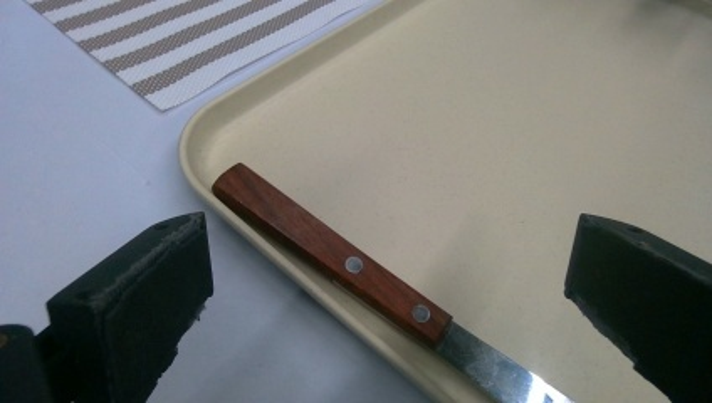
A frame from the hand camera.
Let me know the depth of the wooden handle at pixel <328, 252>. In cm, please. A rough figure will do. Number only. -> 13
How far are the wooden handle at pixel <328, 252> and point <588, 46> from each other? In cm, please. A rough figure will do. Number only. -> 24
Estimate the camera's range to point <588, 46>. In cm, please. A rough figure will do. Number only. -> 25
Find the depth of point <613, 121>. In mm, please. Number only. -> 208
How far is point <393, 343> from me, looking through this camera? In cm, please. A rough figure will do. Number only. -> 12
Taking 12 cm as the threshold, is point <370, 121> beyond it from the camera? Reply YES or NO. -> YES
